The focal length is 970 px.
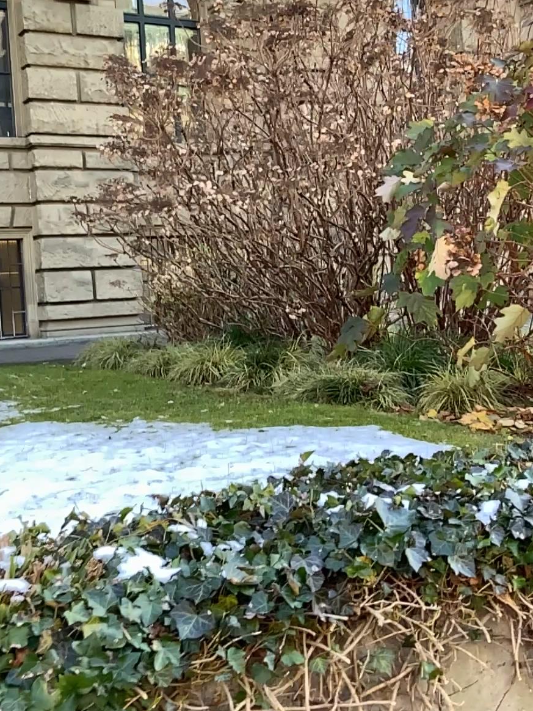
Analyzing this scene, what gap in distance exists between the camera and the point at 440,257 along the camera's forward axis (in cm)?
376

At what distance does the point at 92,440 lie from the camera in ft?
13.4

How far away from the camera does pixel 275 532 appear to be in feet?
6.51

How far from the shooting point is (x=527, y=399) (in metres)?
4.62

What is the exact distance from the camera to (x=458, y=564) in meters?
1.96

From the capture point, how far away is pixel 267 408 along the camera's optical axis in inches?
189

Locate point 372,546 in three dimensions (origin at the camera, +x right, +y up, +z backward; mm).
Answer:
(208, -373, -1920)

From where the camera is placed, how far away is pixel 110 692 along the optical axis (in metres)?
1.53

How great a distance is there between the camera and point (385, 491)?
217cm

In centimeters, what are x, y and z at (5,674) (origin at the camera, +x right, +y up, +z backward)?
(-39, -48, -150)

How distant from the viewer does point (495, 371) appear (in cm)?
446

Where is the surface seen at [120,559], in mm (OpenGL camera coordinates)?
(-275, -385, -1863)
